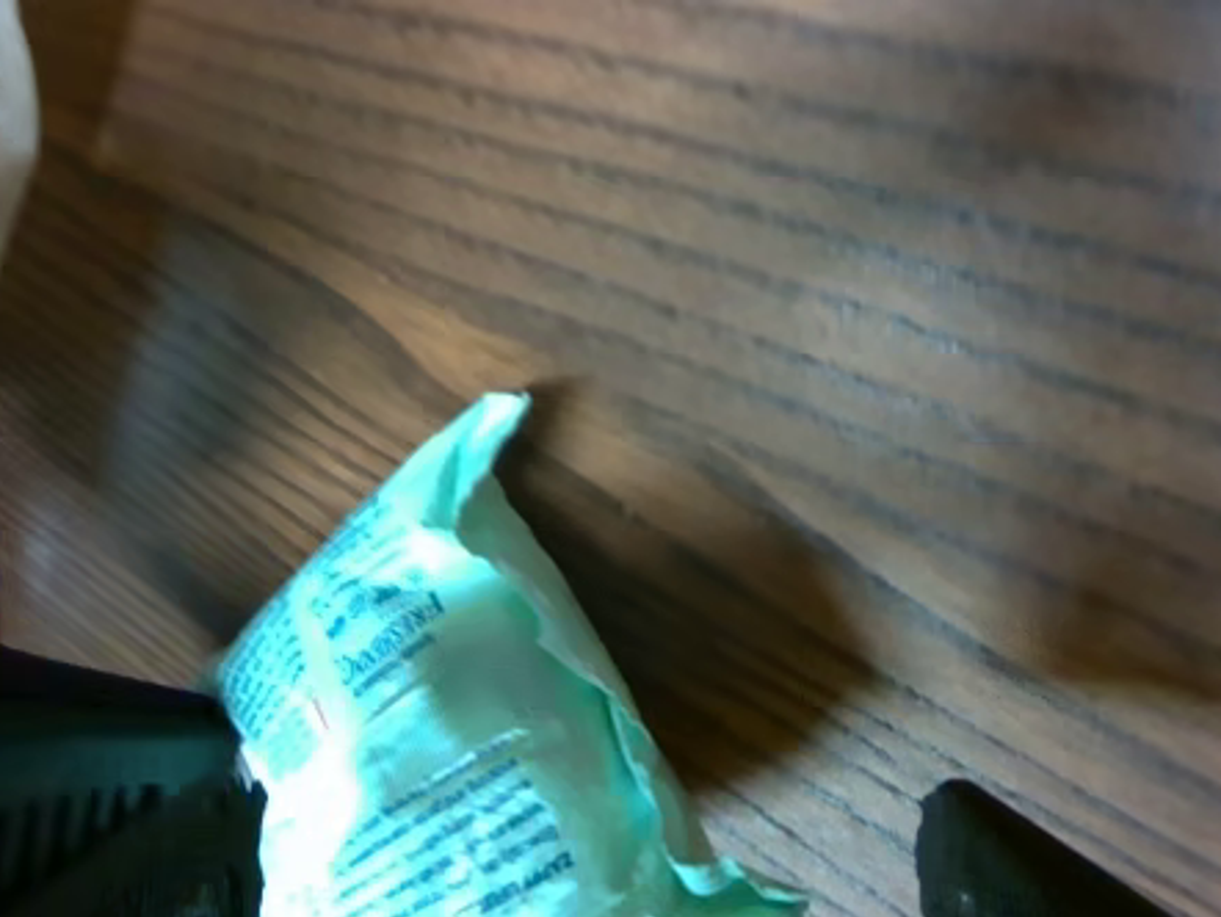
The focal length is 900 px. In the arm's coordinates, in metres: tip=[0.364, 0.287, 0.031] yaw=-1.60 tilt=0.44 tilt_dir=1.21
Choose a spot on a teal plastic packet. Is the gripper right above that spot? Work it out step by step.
Teal plastic packet: pixel (490, 860)
Going straight down, the gripper lands at: (668, 744)
Gap right in the image ≈ -0.020 m
Gap up in the image ≈ -0.016 m
Image right, in the arm's axes = (cos(yaw), sin(yaw)) = (cos(-1.60), sin(-1.60)) = (-0.029, -1.000)
Image up, in the arm's axes = (-sin(yaw), cos(yaw)) = (1.000, -0.029)
Move = gap right × image right + gap up × image up = -0.020 × (-0.029, -1.000) + (-0.016) × (1.000, -0.029) = (-0.015, 0.020) m
New position = tip + move = (0.364, 0.287) + (-0.015, 0.020) = (0.349, 0.307) m
Distance to move = √((-0.015)² + 0.020²) = 0.025 m
Lined up (within 0.02 m)? 0.025 ≥ 0.02, so no
